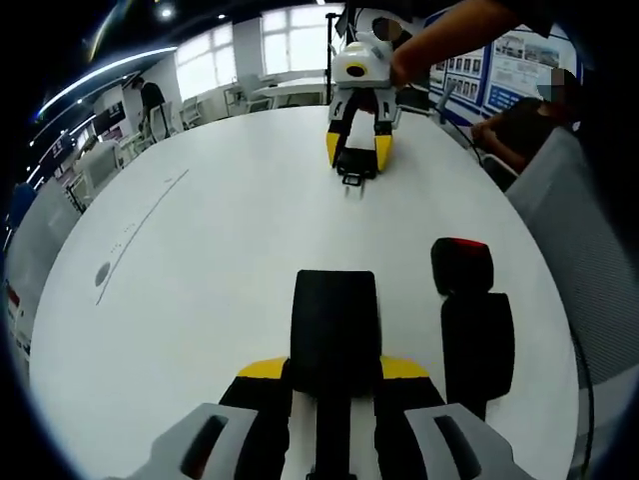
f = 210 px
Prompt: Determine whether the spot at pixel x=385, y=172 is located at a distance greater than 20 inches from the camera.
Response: no

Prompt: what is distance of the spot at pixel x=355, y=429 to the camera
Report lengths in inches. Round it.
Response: 4

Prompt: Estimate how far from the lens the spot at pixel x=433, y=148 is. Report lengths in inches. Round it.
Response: 14

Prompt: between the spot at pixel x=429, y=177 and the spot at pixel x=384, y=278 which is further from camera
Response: spot at pixel x=429, y=177

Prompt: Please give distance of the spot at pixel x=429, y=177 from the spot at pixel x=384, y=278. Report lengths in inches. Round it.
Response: 8

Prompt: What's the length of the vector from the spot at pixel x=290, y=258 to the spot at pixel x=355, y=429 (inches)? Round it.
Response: 6

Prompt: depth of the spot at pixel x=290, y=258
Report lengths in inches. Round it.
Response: 7

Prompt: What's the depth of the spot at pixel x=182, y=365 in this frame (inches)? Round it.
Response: 5

